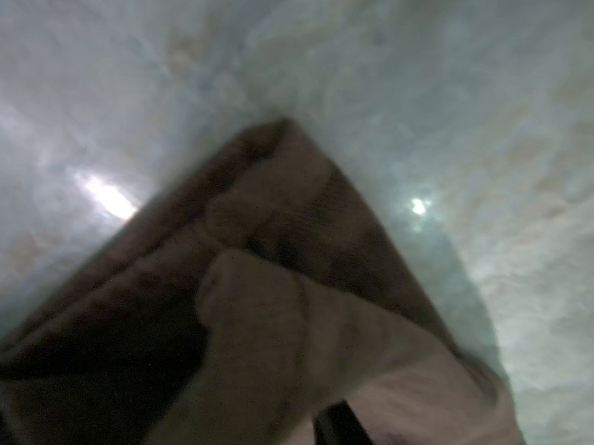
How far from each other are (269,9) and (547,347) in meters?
0.192

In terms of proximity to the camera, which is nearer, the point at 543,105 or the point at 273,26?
the point at 273,26

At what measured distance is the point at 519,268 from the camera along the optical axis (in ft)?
0.337

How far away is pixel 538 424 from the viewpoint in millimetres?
238

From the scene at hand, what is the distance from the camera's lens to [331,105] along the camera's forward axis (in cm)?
5.5

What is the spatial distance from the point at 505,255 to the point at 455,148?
51 millimetres

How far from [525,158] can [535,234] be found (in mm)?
32

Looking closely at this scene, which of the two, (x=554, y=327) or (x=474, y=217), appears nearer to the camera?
(x=474, y=217)

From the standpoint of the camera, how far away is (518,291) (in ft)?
0.367

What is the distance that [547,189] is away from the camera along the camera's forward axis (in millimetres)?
83

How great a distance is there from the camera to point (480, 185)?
0.250 ft

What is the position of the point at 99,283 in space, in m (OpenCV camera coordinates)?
(-0.051, 0.015, 0.061)

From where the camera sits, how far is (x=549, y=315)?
128mm

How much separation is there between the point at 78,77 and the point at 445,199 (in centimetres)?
8.7

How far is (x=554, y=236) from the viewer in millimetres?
96

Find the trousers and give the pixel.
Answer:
(263, 250)

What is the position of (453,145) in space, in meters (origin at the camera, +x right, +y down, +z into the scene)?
(0.037, -0.017, 0.067)

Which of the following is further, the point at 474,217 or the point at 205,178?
the point at 474,217
